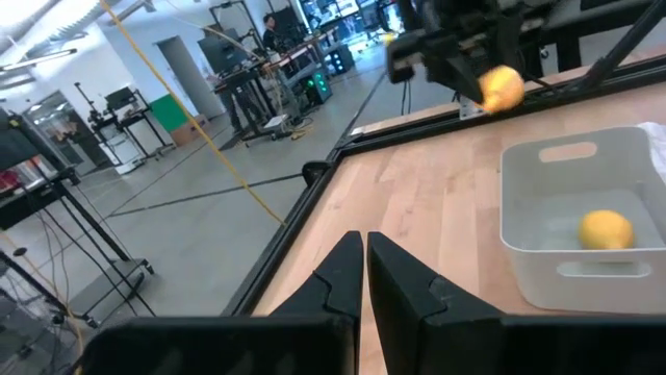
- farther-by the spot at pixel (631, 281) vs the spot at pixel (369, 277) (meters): 0.171
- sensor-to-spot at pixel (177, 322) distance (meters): 0.035
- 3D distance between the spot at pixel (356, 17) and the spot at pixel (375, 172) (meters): 5.291
